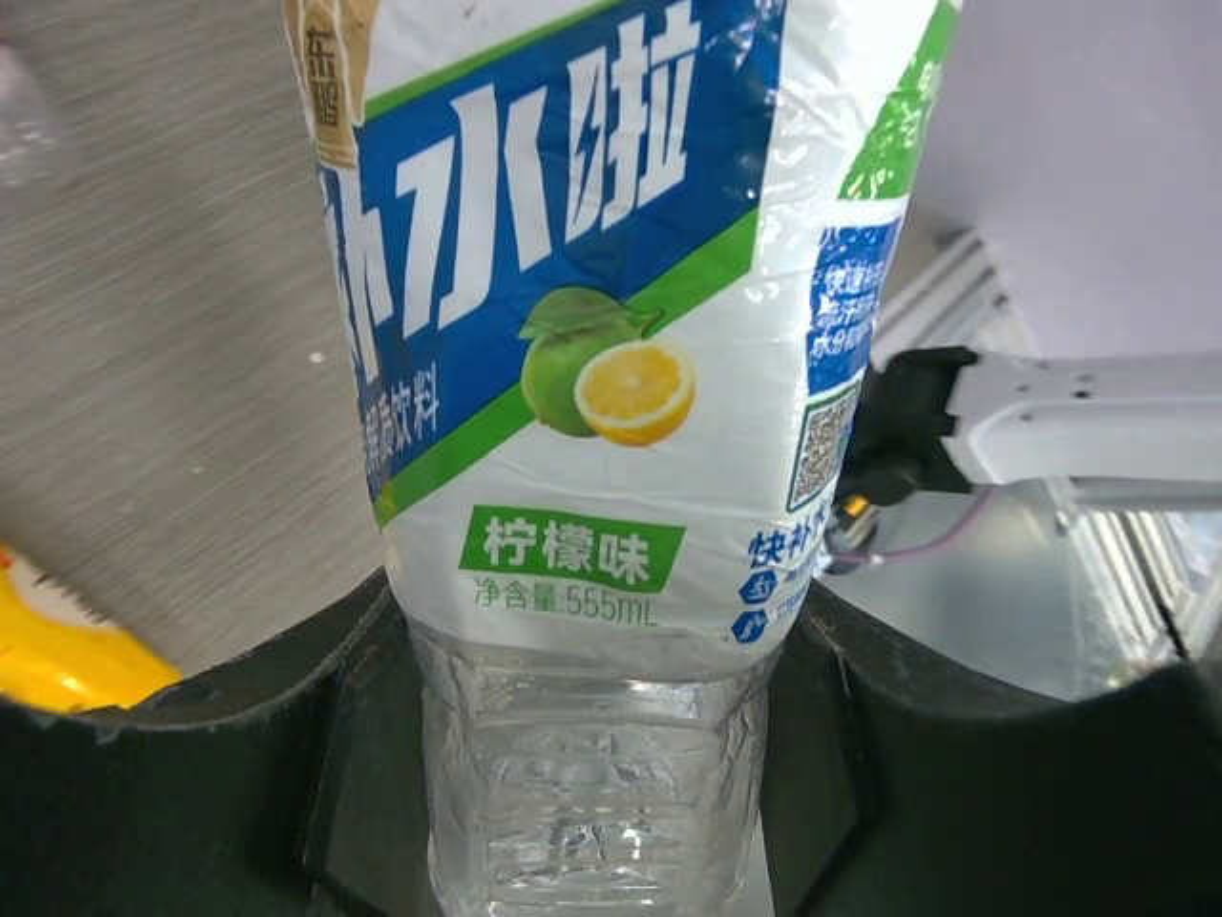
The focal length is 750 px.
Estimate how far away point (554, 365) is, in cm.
7.1
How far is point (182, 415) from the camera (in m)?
0.359
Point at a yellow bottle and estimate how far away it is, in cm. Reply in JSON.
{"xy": [69, 660], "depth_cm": 28.7}
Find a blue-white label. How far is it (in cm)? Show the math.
Location: (854, 253)
Edges: (822, 391), (862, 227)
Span in the image = sqrt((862 - 822)^2 + (391 - 227)^2) = 169 px
Real span ≈ 1.5 cm
Depth = focal length * real span / span in the image = 750 * 1.5 / 169 = 6.7 cm
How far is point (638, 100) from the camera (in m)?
0.061
